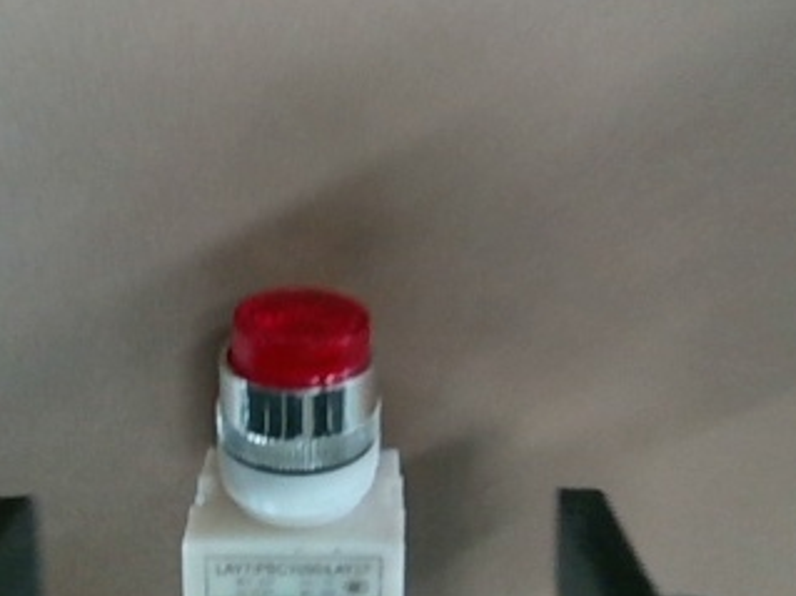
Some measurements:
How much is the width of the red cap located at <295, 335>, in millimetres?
About 22 millimetres
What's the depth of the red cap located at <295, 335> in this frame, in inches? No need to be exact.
About 6 inches
